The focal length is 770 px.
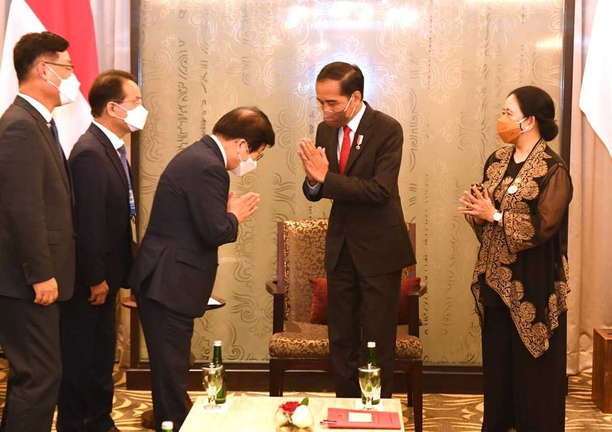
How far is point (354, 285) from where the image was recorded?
3752mm

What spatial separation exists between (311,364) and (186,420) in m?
1.22

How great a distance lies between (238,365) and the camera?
4953 millimetres

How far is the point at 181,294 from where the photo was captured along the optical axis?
3.16 m

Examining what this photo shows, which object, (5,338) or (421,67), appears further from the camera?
(421,67)

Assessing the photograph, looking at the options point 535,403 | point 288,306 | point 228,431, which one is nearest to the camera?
point 228,431

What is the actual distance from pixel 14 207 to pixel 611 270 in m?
3.72

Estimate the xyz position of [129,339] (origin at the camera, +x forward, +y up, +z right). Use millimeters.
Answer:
(5020, -805, -1155)

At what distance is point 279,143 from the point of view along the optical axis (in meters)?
4.88

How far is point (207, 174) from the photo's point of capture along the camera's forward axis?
3098 mm

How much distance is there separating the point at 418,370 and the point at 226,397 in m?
1.24

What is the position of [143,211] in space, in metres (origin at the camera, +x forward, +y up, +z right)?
(4.91, 0.03, -1.04)

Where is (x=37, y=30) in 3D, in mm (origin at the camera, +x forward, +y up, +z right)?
(4750, 1147, -1663)

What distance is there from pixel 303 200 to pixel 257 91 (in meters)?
0.75

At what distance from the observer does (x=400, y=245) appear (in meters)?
3.67

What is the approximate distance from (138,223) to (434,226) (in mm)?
1893

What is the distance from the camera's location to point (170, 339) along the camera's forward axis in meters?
3.21

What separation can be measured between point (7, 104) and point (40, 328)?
201 cm

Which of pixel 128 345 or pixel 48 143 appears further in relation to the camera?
pixel 128 345

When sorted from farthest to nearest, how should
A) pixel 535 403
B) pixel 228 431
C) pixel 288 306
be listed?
1. pixel 288 306
2. pixel 535 403
3. pixel 228 431

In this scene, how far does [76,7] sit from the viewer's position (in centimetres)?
479

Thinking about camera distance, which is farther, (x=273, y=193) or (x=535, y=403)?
(x=273, y=193)

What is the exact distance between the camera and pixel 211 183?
311cm
